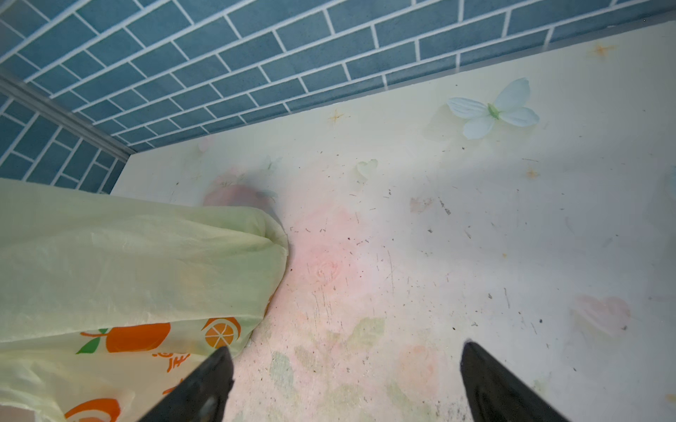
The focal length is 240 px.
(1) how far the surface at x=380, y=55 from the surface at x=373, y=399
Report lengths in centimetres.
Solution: Roughly 47.4 cm.
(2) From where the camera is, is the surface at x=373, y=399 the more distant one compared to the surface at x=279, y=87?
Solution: no
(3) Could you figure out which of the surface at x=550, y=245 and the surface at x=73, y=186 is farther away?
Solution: The surface at x=73, y=186, it's more distant.
